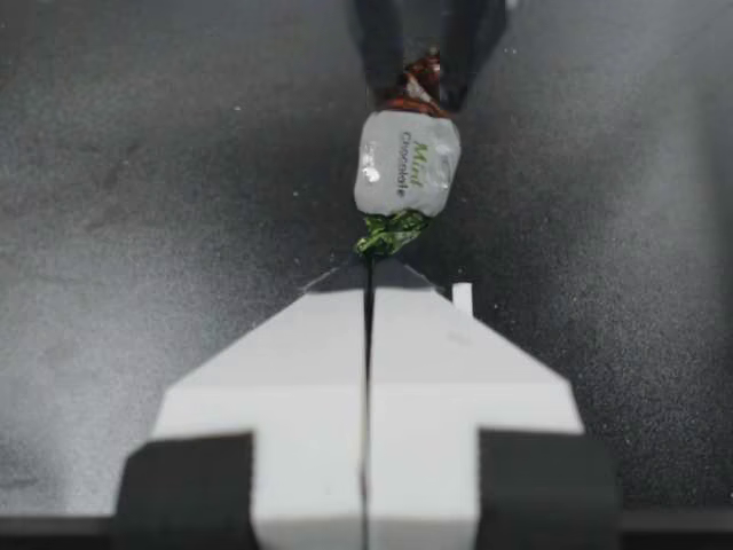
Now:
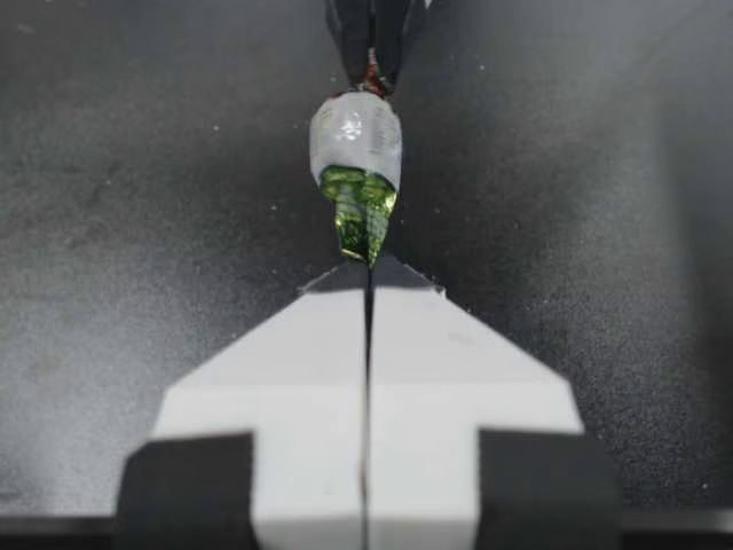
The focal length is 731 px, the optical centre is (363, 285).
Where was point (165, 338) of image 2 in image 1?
[184, 326]
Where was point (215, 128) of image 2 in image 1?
[236, 109]
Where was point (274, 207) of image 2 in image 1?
[295, 194]
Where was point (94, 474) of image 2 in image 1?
[110, 464]
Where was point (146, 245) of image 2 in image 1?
[164, 229]
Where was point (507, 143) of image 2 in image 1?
[539, 133]
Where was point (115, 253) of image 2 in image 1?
[133, 236]
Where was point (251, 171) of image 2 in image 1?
[273, 154]
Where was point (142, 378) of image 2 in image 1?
[160, 366]
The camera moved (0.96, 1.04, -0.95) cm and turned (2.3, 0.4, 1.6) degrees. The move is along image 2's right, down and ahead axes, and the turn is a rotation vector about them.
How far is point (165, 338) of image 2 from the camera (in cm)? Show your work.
In image 1: (184, 326)
Lens distortion: small
Corrected for the turn = (184, 326) rotated by (-2.3, -0.4, -1.6) degrees = (180, 361)
Disparity in y = 361 − 338 = 23 px
Pixels from centre = 361 − 285 = 76 px
Depth = (focal length × move down − pixels from centre × move ahead) / disparity = (731 × 1.04 − 76 × (-0.95)) / 23 = (760.24 − (-72.2)) / 23 = 832.44 / 23 = 36.2 cm
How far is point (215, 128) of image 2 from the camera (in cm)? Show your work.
In image 1: (236, 109)
Lens distortion: small
Corrected for the turn = (236, 109) rotated by (-2.3, -0.4, -1.6) degrees = (227, 143)
Disparity in y = 143 − 128 = 15 px
Pixels from centre = 143 − 285 = -142 px
Depth = (focal length × move down − pixels from centre × move ahead) / disparity = (731 × 1.04 − (-142) × (-0.95)) / 15 = (760.24 − 134.9) / 15 = 625.34 / 15 = 41.7 cm
